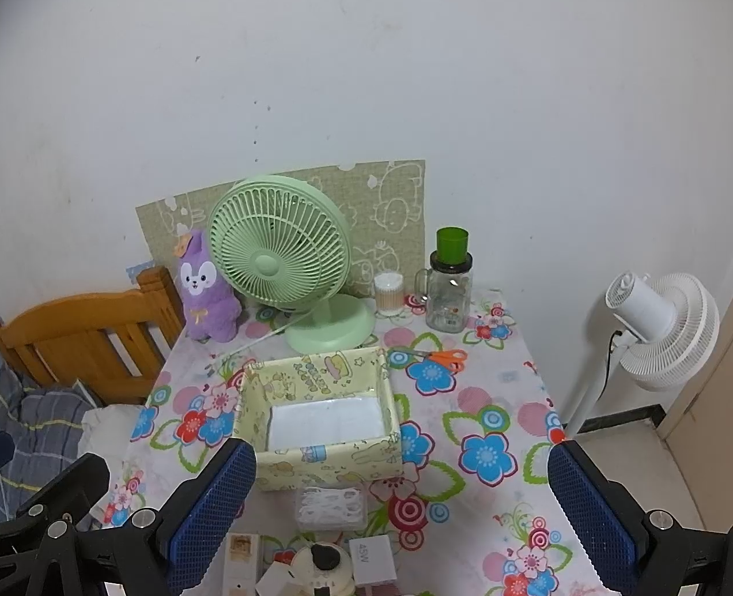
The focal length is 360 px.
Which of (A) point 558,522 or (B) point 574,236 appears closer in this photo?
(A) point 558,522

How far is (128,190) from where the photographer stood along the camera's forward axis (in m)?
0.60

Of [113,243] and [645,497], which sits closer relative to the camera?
[113,243]

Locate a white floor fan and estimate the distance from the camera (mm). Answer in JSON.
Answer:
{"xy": [662, 328], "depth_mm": 559}

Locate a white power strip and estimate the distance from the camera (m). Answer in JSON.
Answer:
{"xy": [242, 578], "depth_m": 0.292}

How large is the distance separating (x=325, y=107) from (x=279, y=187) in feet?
0.76

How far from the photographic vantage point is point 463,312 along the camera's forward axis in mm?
606

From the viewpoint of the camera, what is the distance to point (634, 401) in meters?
1.07

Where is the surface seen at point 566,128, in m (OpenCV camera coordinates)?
(0.369, -0.340, 0.548)

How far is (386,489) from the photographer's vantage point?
401 mm

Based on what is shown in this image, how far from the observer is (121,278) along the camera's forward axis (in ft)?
2.35

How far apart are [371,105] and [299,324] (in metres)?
0.42

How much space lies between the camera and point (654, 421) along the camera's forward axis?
108.3 centimetres

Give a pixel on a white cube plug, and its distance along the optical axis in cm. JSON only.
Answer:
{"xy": [279, 587], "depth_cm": 27.0}

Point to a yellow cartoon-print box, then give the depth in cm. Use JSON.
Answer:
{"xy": [322, 420], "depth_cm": 49.4}

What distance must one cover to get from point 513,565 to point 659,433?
4.312ft

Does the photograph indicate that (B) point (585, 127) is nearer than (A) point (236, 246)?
No

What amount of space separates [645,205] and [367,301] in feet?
2.26

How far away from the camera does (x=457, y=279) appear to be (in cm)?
57.2

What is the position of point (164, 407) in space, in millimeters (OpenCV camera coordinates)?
(-372, 184, 549)

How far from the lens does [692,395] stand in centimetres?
87.1
